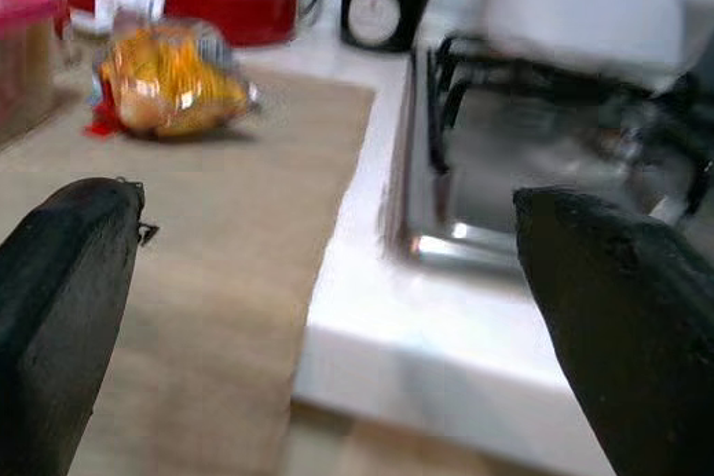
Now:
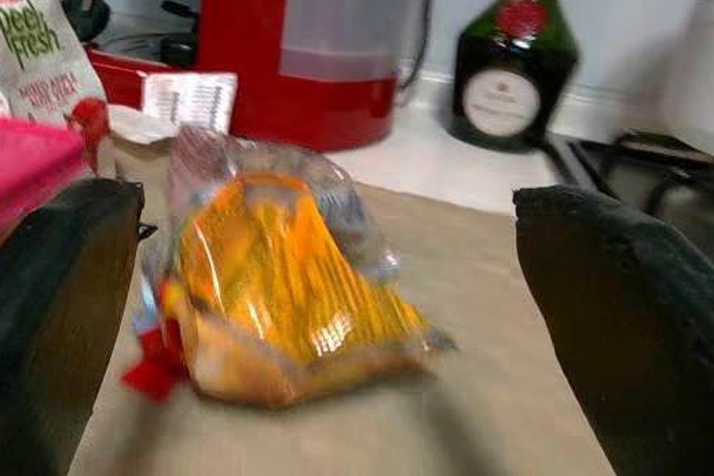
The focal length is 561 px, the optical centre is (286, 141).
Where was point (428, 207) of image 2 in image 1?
[298, 78]
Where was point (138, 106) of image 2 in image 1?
[91, 11]
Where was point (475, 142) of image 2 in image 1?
[358, 48]
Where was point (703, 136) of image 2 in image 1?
[491, 32]
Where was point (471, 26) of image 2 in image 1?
out of view
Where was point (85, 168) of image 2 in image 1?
[58, 15]
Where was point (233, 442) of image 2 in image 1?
[141, 151]
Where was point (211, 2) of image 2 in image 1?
out of view
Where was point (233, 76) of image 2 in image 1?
out of view
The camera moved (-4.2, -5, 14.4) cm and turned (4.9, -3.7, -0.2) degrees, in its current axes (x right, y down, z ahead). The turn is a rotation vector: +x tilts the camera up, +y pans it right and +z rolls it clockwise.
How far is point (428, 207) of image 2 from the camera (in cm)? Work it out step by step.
In image 1: (298, 78)
Lens distortion: small
Without the rotation = (298, 78) rotated by (-4.9, 3.7, 0.2) degrees = (334, 126)
Parallax in x = 334 - 428 = -94 px
Pixels from centre = 334 - 286 = 48 px
Depth = (focal length × move right - pixels from centre × move ahead) / parallax = (561 × (-4.2) - 48 × 14.4) / (-94) = (-2356.2 - 691.2) / (-94) = -3047.4 / (-94) = 32.4 cm
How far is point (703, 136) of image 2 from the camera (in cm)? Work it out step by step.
In image 1: (491, 32)
Lens distortion: small
Without the rotation = (491, 32) rotated by (-4.9, 3.7, 0.2) degrees = (530, 80)
Parallax in x = 530 - 703 = -173 px
Pixels from centre = 530 - 286 = 244 px
Depth = (focal length × move right - pixels from centre × move ahead) / parallax = (561 × (-4.2) - 244 × 14.4) / (-173) = (-2356.2 - 3513.6) / (-173) = -5869.8 / (-173) = 33.9 cm
